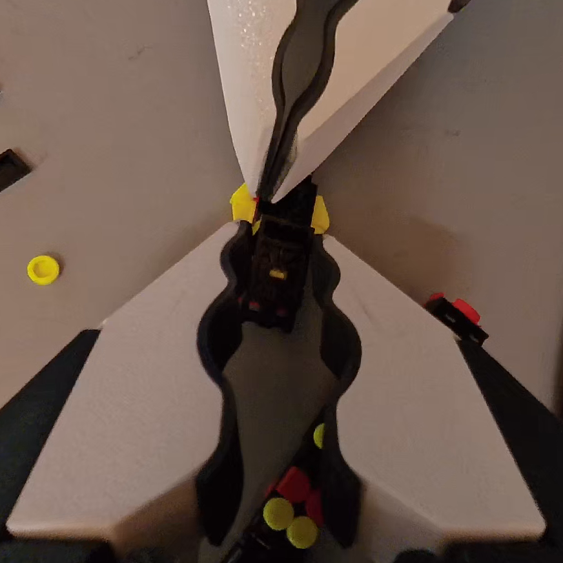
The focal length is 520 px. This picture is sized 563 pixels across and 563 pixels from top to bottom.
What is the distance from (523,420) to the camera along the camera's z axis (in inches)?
3.06

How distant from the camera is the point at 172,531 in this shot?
0.07 metres

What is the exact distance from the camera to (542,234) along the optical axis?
19.5 centimetres

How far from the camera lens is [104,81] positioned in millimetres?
165

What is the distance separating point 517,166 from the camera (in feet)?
0.66
